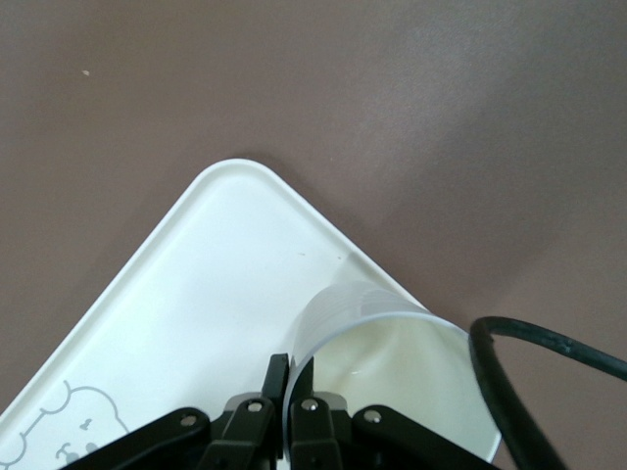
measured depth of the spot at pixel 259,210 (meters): 0.230
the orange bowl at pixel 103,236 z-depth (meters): Not in frame.
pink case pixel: Can't see any pink case.
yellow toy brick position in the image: Yellow toy brick not found.
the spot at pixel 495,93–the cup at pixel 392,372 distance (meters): 0.168
